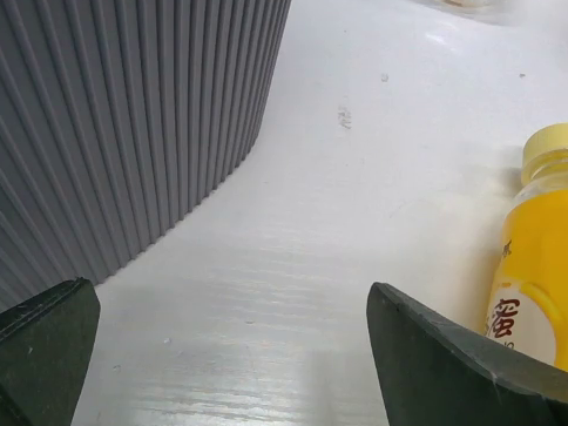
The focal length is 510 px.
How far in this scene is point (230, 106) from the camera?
0.184 metres

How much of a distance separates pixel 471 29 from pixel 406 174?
11.3 centimetres

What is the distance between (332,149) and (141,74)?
130 millimetres

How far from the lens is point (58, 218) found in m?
0.143

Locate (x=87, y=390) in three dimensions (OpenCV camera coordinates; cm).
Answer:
(-7.1, 6.4, 17.7)

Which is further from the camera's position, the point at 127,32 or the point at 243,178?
the point at 243,178

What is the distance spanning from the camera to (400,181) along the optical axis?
239 millimetres

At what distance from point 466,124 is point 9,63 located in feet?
0.717

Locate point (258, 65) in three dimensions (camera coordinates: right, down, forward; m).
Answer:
(-0.009, -0.051, 0.178)

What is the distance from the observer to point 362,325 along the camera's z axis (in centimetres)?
20.2

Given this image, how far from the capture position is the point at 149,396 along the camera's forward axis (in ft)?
0.586

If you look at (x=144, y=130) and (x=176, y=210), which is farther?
(x=176, y=210)

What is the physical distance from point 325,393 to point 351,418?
0.041 ft

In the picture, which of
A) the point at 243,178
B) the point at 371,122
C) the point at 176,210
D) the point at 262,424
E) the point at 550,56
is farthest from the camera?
the point at 550,56

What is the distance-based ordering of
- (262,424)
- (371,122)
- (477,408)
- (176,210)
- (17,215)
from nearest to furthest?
(477,408)
(17,215)
(262,424)
(176,210)
(371,122)

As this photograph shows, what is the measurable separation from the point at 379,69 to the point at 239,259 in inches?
5.25

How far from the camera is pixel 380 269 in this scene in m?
0.215

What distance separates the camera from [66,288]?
0.125 m

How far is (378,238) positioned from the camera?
22.3cm

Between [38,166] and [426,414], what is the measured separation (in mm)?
105

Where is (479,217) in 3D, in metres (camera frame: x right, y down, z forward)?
(0.086, 0.002, 0.234)

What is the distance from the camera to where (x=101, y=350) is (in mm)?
184

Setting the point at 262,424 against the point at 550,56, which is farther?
the point at 550,56
